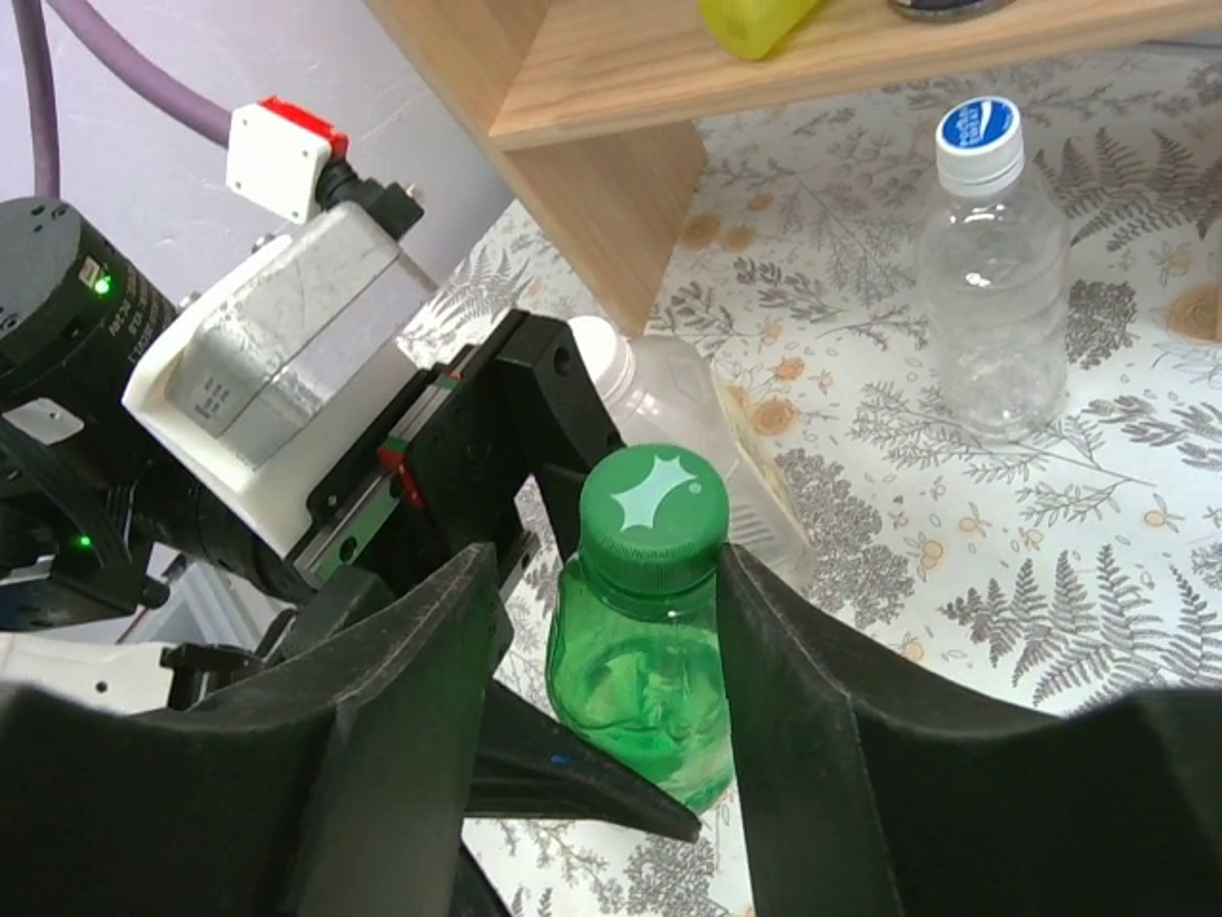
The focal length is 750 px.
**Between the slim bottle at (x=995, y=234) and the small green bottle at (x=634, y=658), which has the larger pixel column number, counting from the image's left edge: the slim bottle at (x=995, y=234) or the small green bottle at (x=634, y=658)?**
the slim bottle

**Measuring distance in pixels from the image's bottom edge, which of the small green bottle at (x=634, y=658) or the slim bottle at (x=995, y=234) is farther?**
the slim bottle

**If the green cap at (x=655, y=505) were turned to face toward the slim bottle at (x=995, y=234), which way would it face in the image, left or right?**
right

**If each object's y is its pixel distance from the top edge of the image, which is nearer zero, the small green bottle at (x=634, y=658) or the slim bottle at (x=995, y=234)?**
the slim bottle

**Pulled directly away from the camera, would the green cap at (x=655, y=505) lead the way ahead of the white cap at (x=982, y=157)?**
no

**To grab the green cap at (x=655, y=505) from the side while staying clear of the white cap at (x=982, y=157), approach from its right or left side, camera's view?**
left

